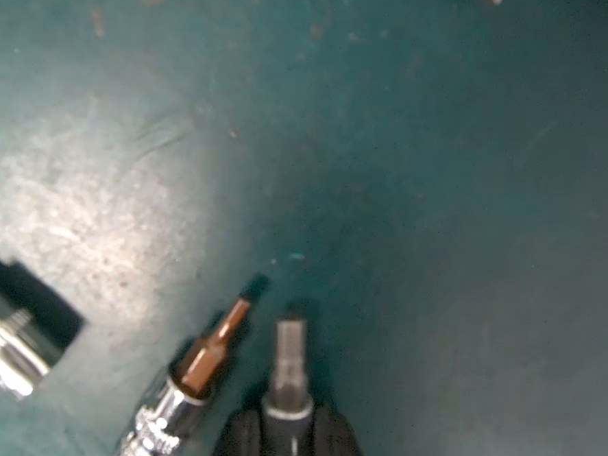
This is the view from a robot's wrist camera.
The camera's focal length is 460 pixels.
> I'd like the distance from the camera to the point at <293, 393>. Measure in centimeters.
9.3 centimeters
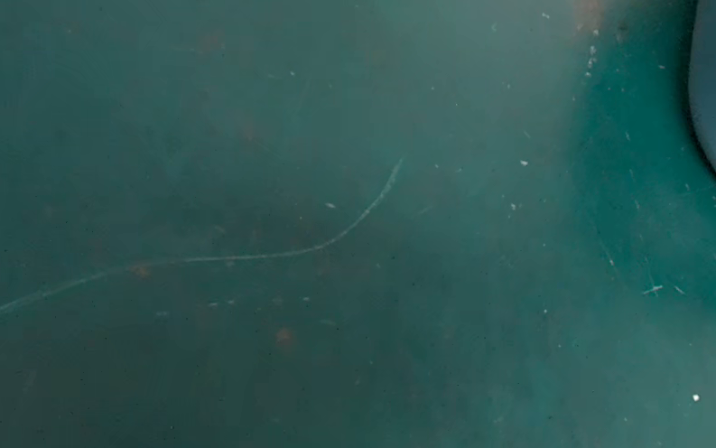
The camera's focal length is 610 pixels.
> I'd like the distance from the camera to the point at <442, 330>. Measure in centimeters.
16.0 centimeters
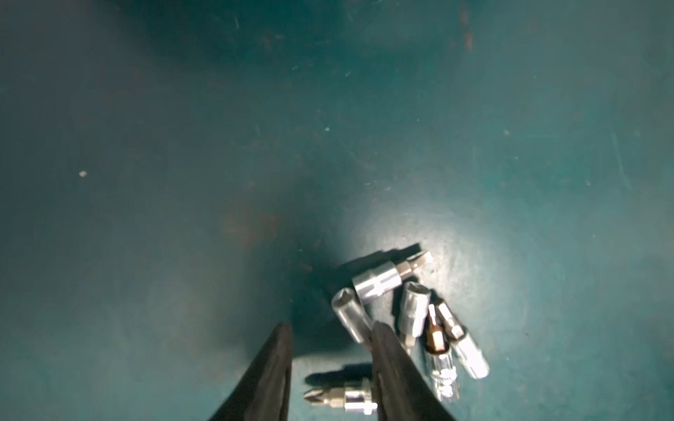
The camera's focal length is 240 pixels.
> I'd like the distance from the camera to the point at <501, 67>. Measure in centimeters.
9.1 centimeters
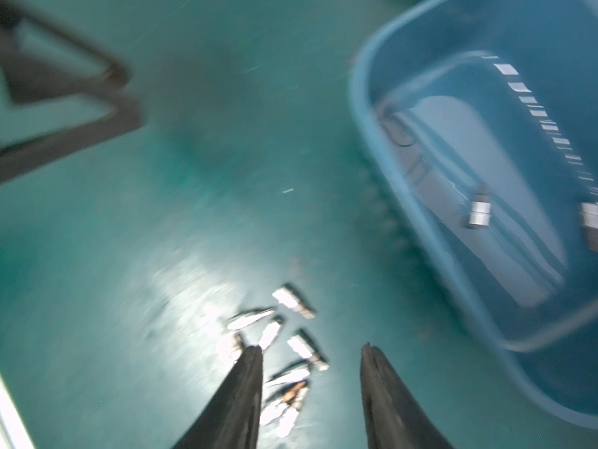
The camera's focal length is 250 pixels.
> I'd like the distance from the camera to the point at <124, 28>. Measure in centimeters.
26.8 centimeters
